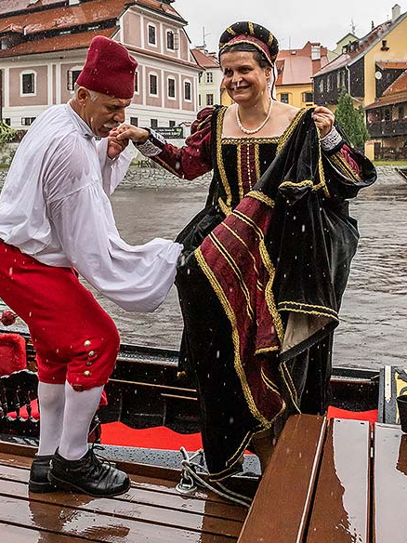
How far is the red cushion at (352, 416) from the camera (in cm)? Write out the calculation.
Edge pixels: (326, 413), (377, 417)
Physical size ~ 21.8 cm
Size in pixels = sqrt((377 - 326)**2 + (417 - 413)**2) = 51 px
Focal length ~ 720 px
Depth = focal length * physical size / size in pixels = 720 * 21.8 / 51 = 307.8 cm
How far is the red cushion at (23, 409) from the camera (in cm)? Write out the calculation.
Edge pixels: (7, 413), (38, 413)
Physical size ~ 13.9 cm
Size in pixels = 38 - 7 = 31 px
Depth = focal length * physical size / size in pixels = 720 * 13.9 / 31 = 322.8 cm
